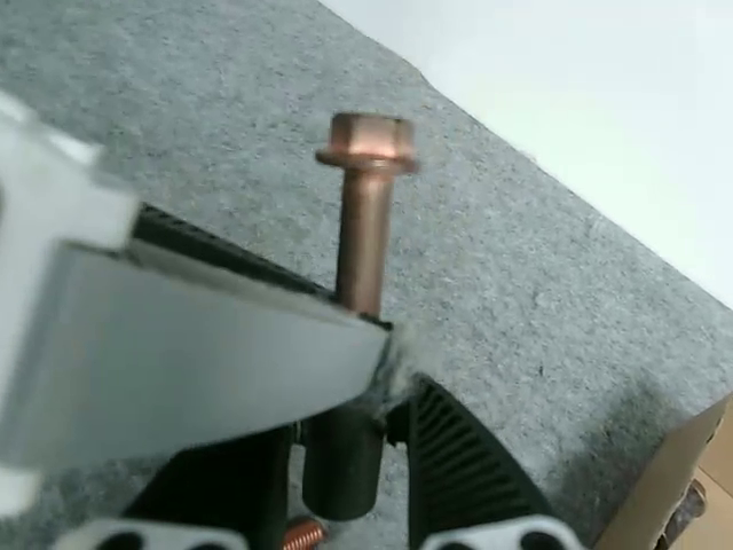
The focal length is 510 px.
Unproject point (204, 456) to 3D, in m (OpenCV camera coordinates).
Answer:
(-0.030, 0.031, 0.088)

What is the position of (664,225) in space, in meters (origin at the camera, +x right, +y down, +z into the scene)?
(0.226, -0.040, 0.412)

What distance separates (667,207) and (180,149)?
1.171ft

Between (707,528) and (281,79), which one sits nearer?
(707,528)

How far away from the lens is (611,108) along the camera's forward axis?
15.94 inches

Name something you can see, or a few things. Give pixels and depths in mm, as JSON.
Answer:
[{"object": "dark sleeve", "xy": [340, 473], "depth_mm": 114}]

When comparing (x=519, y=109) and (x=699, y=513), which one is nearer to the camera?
(x=699, y=513)

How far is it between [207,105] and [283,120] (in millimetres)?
49

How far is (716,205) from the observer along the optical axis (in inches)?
15.16

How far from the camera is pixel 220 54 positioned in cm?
38.9

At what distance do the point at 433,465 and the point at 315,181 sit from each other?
0.830 feet

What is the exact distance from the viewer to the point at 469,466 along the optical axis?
0.299ft

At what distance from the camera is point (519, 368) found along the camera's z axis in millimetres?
275

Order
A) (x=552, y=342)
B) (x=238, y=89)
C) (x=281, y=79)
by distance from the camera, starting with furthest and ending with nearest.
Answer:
(x=281, y=79) > (x=238, y=89) > (x=552, y=342)

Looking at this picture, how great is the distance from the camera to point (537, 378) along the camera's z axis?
0.901 feet

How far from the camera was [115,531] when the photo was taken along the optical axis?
0.069 meters

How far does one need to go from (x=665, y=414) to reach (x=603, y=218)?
186mm

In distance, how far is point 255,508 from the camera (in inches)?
3.11
